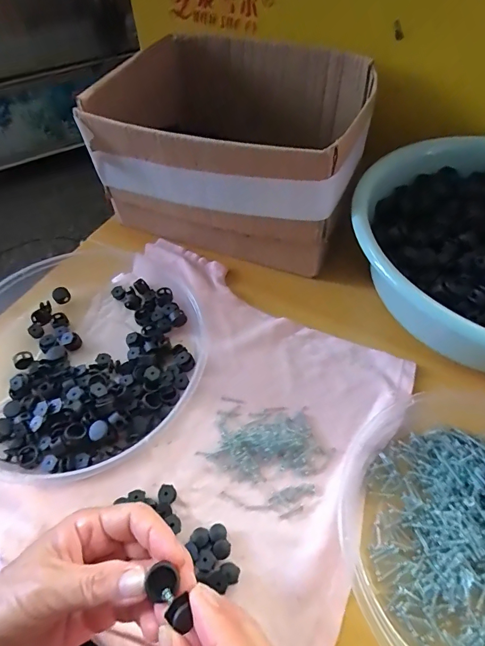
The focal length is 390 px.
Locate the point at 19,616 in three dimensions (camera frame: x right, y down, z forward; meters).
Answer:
(-0.116, 0.153, 0.203)

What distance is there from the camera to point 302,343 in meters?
0.387

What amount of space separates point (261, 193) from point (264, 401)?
0.193 metres

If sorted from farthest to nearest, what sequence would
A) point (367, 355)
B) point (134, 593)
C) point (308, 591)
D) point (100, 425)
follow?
1. point (367, 355)
2. point (100, 425)
3. point (308, 591)
4. point (134, 593)

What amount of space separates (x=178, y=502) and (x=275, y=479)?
0.258 ft

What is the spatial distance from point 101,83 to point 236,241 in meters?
0.215

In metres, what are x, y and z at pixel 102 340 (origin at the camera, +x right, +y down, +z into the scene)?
(-0.143, 0.018, 0.398)

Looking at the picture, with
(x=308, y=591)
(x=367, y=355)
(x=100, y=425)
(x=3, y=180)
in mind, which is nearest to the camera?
(x=308, y=591)

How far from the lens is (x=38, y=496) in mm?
304

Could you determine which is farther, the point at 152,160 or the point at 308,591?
the point at 152,160

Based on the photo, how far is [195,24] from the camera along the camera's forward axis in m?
0.519

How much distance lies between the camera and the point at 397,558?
27.9 centimetres

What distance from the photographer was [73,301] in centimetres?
42.7

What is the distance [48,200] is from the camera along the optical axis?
1.502m

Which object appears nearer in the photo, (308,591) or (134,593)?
(134,593)

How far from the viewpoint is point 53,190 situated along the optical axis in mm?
1482

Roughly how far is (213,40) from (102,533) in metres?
0.542

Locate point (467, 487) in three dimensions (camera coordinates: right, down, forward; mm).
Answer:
(169, 124, 292)

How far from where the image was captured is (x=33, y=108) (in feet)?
4.113

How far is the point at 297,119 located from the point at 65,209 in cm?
129.8

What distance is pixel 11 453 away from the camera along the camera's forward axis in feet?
1.052

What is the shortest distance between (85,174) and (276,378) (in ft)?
4.655

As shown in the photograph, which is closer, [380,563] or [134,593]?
[134,593]
